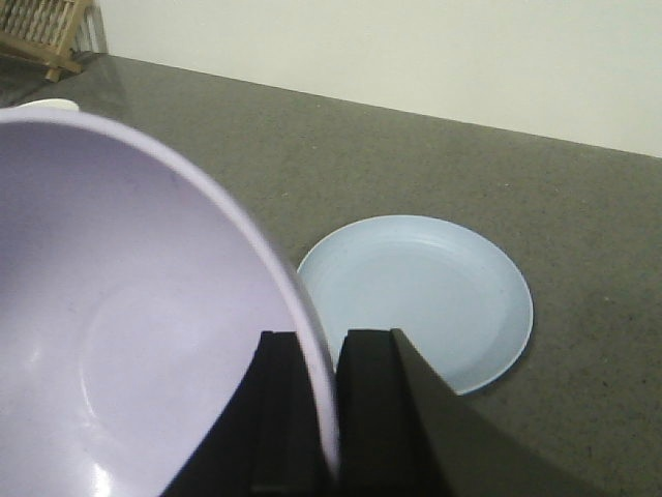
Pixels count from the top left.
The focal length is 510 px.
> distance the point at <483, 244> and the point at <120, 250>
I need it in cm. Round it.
about 44 centimeters
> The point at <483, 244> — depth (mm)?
about 527 millimeters
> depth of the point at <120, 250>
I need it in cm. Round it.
about 15 centimeters
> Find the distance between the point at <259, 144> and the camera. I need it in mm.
about 742 millimeters
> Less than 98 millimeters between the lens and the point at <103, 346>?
nope
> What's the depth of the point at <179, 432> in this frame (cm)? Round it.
about 15 centimeters
